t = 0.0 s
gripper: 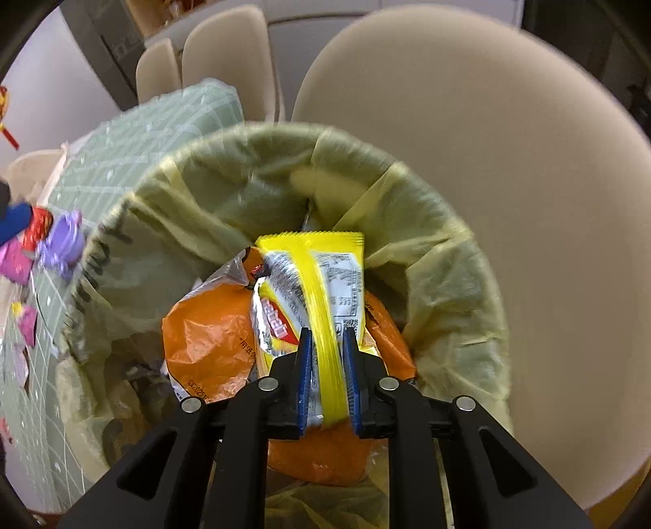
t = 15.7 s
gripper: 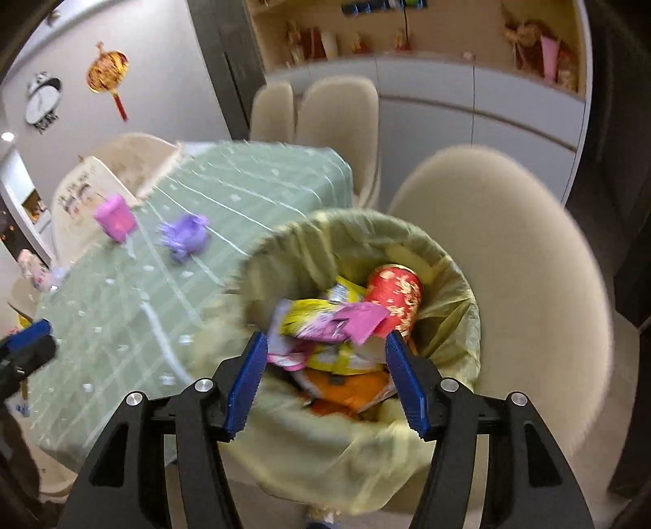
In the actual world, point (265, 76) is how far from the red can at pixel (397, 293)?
166.2 centimeters
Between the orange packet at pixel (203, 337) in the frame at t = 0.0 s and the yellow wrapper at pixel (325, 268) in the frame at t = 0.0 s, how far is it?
7.8 centimeters
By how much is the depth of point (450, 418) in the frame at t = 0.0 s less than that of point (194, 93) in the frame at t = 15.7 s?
145.9 centimeters
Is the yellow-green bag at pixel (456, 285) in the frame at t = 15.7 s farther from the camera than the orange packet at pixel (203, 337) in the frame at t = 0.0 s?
yep
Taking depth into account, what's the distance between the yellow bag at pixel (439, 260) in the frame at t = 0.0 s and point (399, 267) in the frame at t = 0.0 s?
3.2 centimeters
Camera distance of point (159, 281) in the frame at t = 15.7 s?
30.2 centimeters
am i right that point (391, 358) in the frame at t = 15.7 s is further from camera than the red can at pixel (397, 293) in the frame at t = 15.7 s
nope
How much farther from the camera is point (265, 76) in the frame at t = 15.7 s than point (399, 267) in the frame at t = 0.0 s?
104.4 centimeters
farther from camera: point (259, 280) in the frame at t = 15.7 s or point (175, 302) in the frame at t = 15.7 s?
point (175, 302) in the frame at t = 15.7 s
